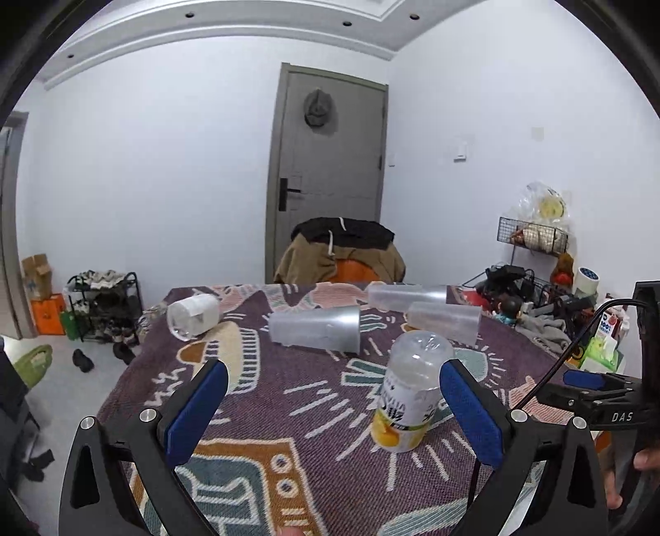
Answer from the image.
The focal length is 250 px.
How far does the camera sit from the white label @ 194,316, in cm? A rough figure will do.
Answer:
It's about 38 cm away.
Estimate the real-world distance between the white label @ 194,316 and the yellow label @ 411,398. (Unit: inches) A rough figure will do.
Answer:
The distance is about 14 in.
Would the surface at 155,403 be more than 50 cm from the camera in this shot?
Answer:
No
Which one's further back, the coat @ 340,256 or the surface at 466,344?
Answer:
The coat @ 340,256 is farther.
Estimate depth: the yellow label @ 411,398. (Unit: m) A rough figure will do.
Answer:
The yellow label @ 411,398 sits about 0.20 m away.
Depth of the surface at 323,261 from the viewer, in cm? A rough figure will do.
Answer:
That's 121 cm.
